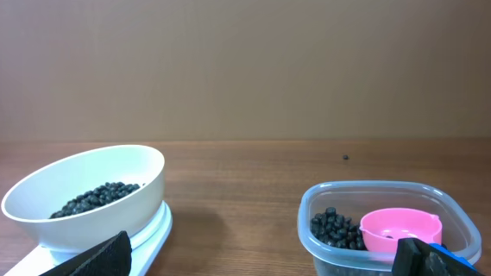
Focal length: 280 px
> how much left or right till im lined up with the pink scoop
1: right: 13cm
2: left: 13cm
1
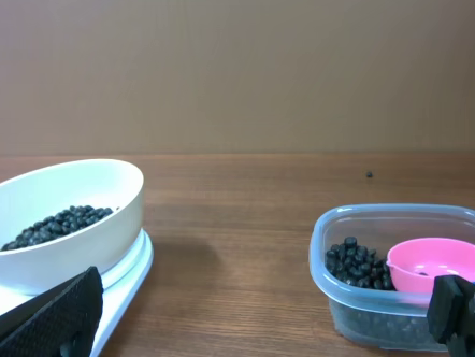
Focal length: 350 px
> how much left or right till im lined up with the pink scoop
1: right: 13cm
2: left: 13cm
1
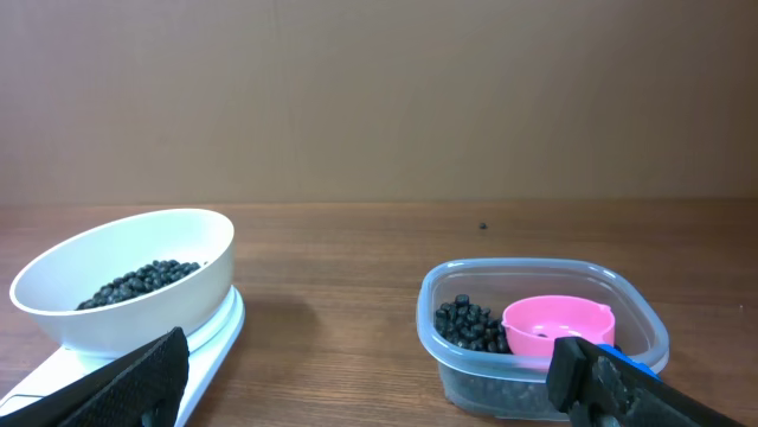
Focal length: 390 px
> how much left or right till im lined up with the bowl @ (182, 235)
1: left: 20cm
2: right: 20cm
1
